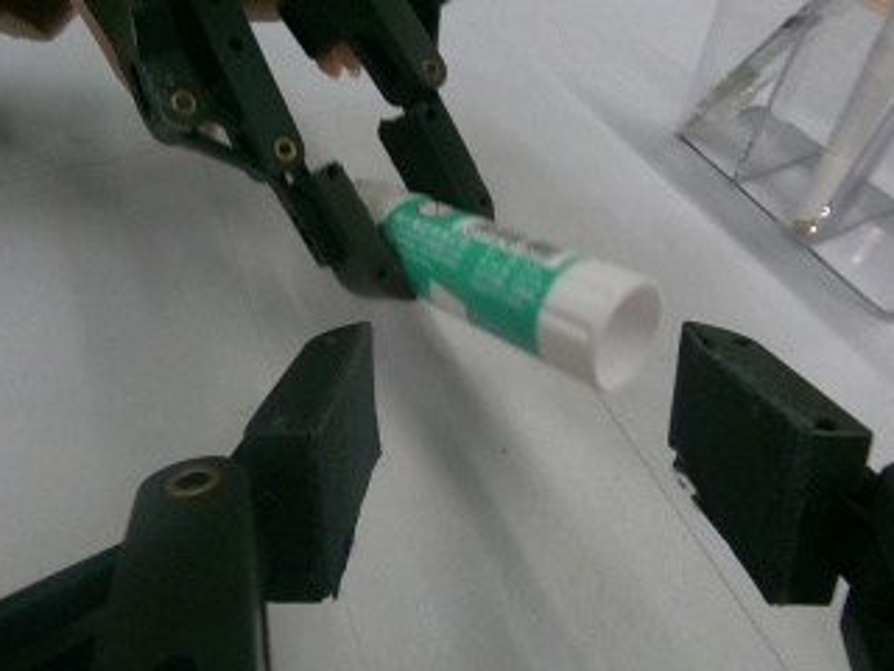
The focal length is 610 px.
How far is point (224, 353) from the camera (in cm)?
19.7
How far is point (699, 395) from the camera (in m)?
0.092
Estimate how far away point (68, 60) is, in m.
0.296
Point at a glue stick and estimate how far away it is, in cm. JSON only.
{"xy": [568, 306], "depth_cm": 12.2}
